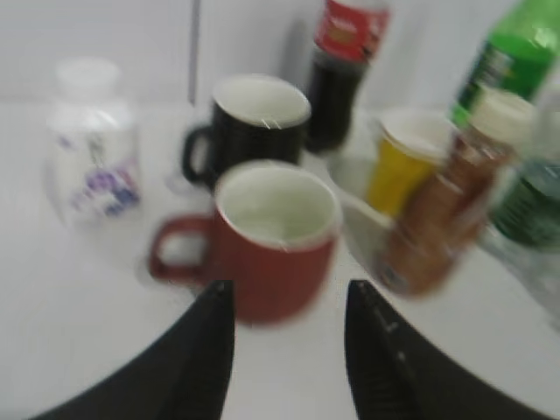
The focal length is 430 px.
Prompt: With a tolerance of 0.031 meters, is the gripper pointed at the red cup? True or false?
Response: false

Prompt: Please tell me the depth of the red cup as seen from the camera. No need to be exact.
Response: approximately 0.29 meters

